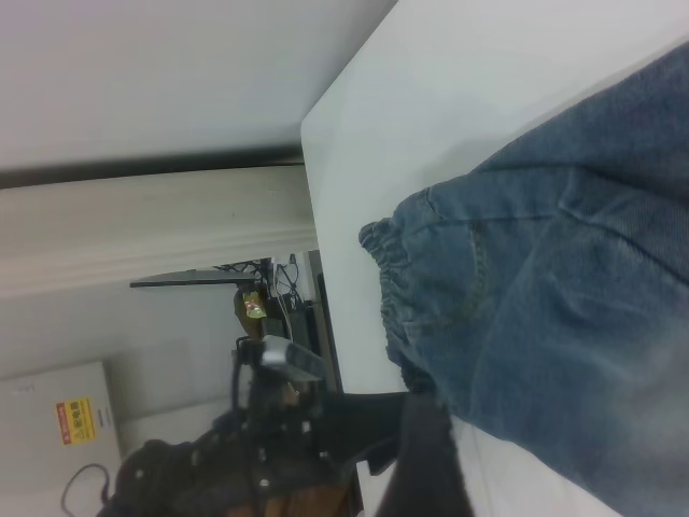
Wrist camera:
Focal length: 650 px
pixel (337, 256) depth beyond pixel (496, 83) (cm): 42
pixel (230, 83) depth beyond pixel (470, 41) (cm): 26
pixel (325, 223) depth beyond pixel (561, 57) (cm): 51
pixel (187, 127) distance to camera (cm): 79
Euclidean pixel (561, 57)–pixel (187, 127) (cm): 55
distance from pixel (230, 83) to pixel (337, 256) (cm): 25
